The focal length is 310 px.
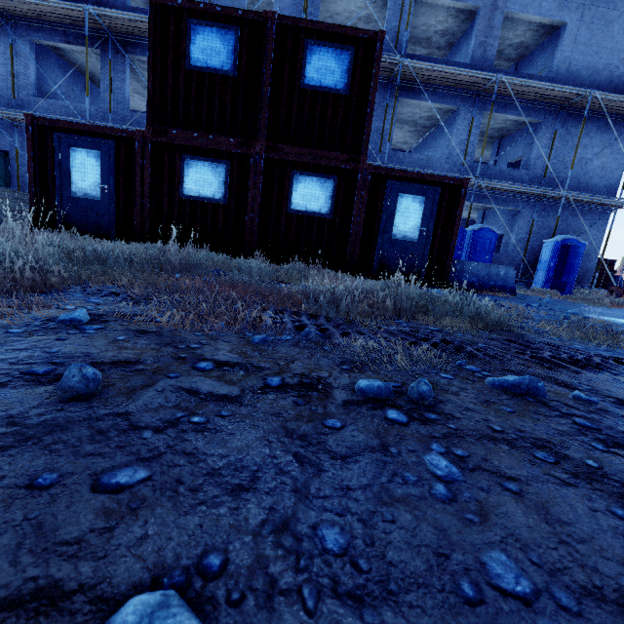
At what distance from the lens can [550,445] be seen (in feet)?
3.44

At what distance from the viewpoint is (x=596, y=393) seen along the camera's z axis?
5.29 ft

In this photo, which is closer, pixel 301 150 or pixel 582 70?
pixel 301 150

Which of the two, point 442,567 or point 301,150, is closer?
point 442,567

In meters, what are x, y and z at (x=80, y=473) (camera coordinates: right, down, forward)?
(-0.51, 0.35, 0.68)

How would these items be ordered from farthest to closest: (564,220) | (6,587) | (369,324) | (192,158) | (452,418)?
1. (564,220)
2. (192,158)
3. (369,324)
4. (452,418)
5. (6,587)

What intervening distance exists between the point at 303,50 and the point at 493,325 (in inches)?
278

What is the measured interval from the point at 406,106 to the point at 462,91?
9.13ft

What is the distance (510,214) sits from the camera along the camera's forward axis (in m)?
16.7

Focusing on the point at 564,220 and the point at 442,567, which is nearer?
the point at 442,567

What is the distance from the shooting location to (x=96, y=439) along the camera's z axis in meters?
0.80

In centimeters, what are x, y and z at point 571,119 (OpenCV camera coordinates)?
(1215, -900, 1459)

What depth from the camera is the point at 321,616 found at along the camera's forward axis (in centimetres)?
47

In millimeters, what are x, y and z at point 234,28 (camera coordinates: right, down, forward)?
(-1625, -5936, 6539)

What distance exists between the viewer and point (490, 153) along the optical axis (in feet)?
62.1

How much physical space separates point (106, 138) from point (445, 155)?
15522 millimetres

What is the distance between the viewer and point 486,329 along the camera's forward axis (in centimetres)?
299

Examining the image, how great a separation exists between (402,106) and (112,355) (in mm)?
18869

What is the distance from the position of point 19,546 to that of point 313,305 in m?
2.26

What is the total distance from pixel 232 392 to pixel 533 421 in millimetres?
1155

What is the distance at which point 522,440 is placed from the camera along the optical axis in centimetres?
106

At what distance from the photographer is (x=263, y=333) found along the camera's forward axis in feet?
5.91

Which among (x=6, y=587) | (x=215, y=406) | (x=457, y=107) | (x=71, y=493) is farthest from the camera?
(x=457, y=107)
